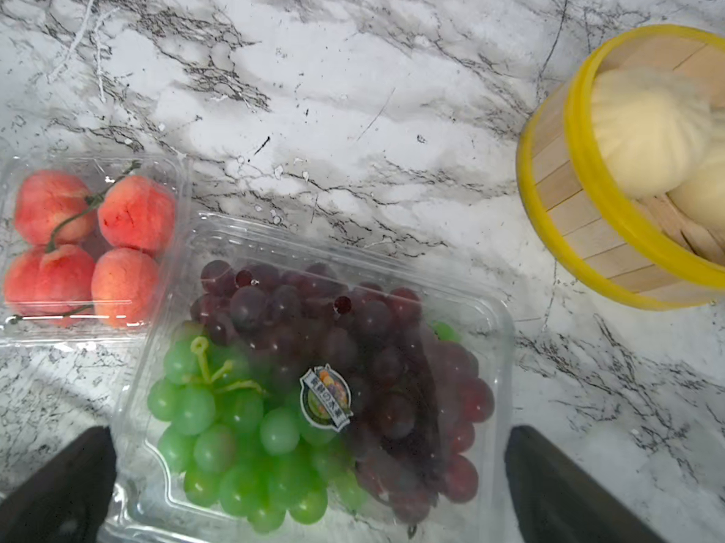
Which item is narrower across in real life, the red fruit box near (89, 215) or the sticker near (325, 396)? the sticker
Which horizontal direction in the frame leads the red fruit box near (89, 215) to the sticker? right
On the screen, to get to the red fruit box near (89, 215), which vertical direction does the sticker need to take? up
